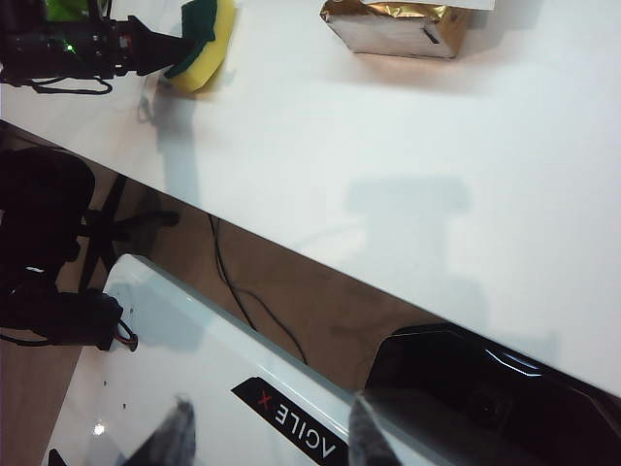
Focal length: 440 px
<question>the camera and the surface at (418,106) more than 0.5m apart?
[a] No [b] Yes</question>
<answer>[a] No</answer>
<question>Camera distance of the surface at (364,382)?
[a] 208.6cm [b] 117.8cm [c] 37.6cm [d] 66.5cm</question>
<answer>[b] 117.8cm</answer>
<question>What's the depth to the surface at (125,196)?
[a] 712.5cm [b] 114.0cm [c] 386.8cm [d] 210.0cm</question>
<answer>[d] 210.0cm</answer>
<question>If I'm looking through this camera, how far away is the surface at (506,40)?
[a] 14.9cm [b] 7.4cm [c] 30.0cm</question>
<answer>[c] 30.0cm</answer>
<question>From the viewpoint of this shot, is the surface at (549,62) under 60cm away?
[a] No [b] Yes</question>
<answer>[b] Yes</answer>
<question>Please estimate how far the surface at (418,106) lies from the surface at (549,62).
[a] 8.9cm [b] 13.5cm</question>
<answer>[a] 8.9cm</answer>
